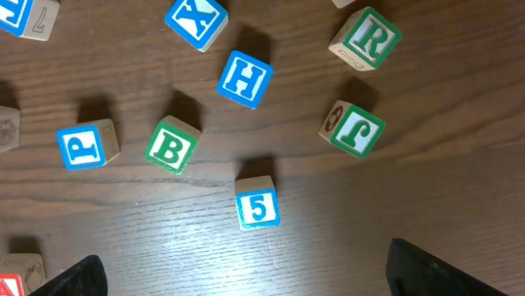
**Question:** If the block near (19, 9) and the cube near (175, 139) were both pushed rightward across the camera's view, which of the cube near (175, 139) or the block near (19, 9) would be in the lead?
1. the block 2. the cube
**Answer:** 2. the cube

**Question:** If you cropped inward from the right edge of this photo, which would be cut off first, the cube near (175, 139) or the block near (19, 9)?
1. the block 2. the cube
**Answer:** 2. the cube

